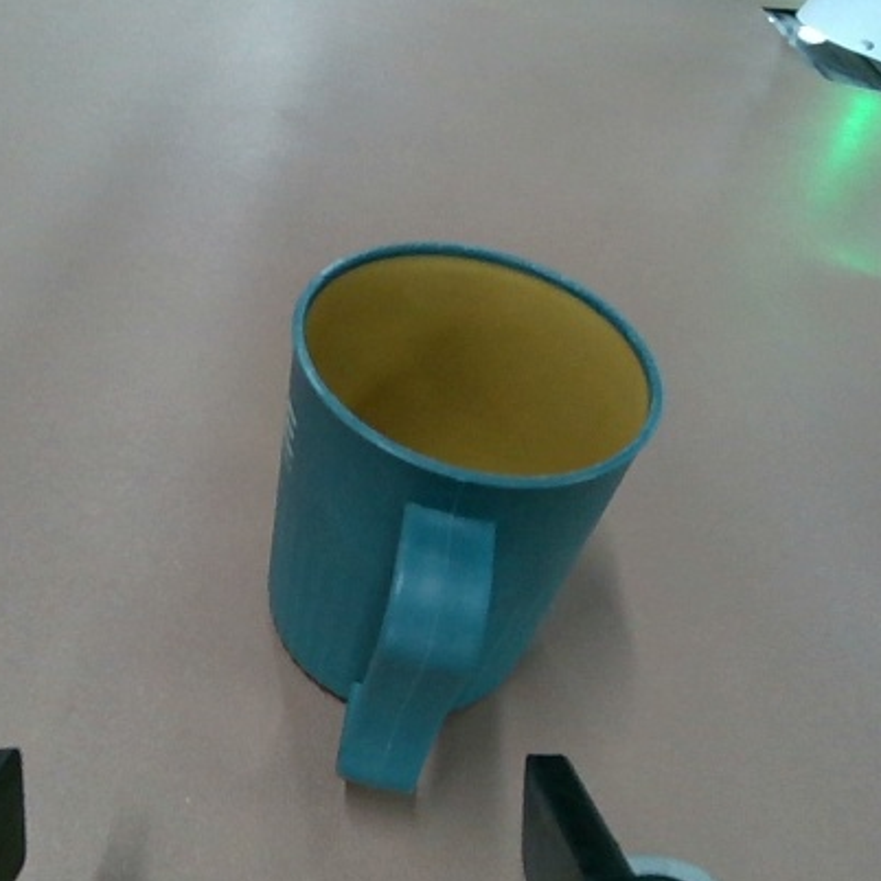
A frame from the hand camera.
Looking down the gripper's axis, how far ahead of the tips is the cup near column 472, row 415, in mm? A rough figure will do. Return JSON.
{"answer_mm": 75}
Relative to my fingertips, how far to the side is the cup near column 472, row 415, in mm? A rough figure will do. Return JSON. Use signs: + is left.
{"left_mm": -49}
how far up or down should you move the gripper, in its own frame, to line up on the cup near column 472, row 415, in mm? A rough figure will do. Return JSON. Count down as positive.
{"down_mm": -65}
